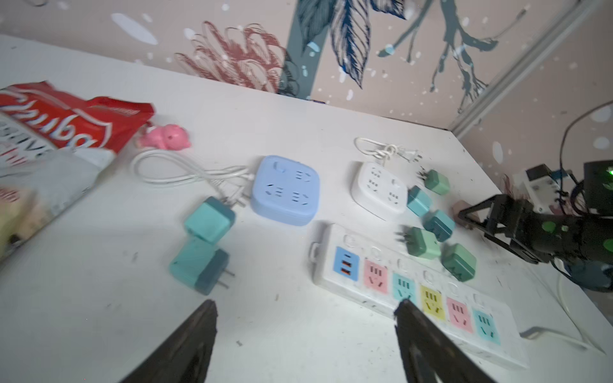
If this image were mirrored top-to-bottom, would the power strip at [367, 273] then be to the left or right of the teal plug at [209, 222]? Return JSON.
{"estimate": "right"}

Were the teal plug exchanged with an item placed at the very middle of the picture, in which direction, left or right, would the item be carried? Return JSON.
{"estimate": "left"}

